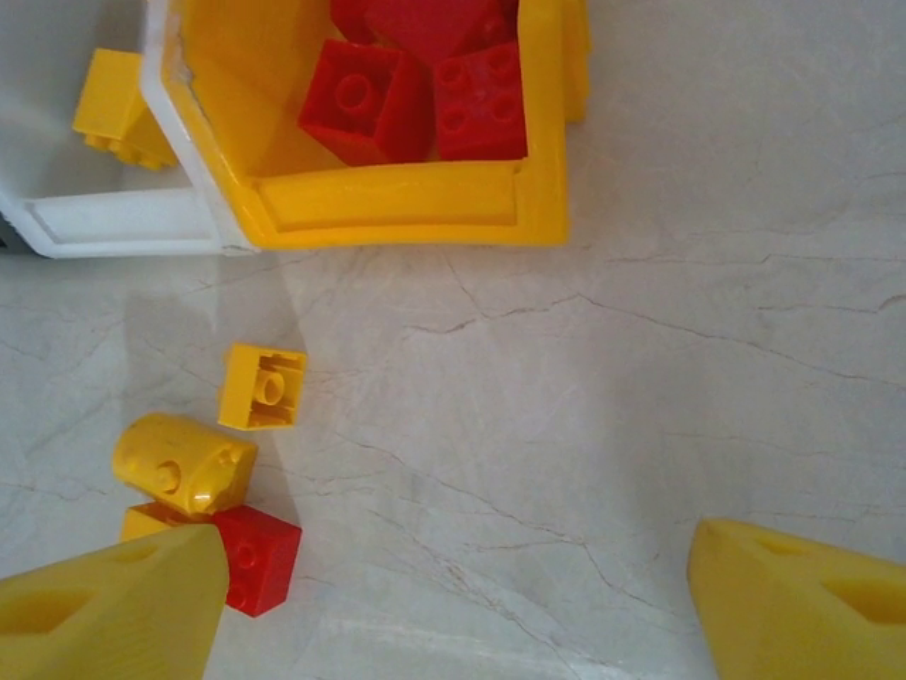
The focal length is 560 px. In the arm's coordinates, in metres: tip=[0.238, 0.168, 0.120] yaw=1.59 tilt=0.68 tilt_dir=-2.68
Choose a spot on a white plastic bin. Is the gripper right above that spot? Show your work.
White plastic bin: at (79, 204)
Spot straight below the gripper: (556, 483)
Offset right in the image ≈ -0.183 m
Offset up in the image ≈ 0.113 m
Image right, in the arm's axes = (cos(yaw), sin(yaw)) = (cos(1.59), sin(1.59)) = (-0.019, 1.000)
Image up, in the arm's axes = (-sin(yaw), cos(yaw)) = (-1.000, -0.019)
Move = offset right × image right + offset up × image up = -0.183 × (-0.019, 1.000) + 0.113 × (-1.000, -0.019) = (-0.110, -0.185) m
New position = tip + move = (0.238, 0.168) + (-0.110, -0.185) = (0.128, -0.017) m
Length of the move = √((-0.110)² + (-0.185)²) = 0.215 m
Lined up (within 0.02 m)? 0.215 ≥ 0.02, so no
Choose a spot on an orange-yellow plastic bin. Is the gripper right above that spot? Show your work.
Orange-yellow plastic bin: at (231, 63)
Spot straight below the gripper: (556, 483)
Offset right in the image ≈ -0.091 m
Offset up in the image ≈ 0.141 m
Image right, in the arm's axes = (cos(yaw), sin(yaw)) = (cos(1.59), sin(1.59)) = (-0.019, 1.000)
Image up, in the arm's axes = (-sin(yaw), cos(yaw)) = (-1.000, -0.019)
Move = offset right × image right + offset up × image up = -0.091 × (-0.019, 1.000) + 0.141 × (-1.000, -0.019) = (-0.139, -0.094) m
New position = tip + move = (0.238, 0.168) + (-0.139, -0.094) = (0.099, 0.074) m
Length of the move = √((-0.139)² + (-0.094)²) = 0.168 m
Lined up (within 0.02 m)? 0.168 ≥ 0.02, so no
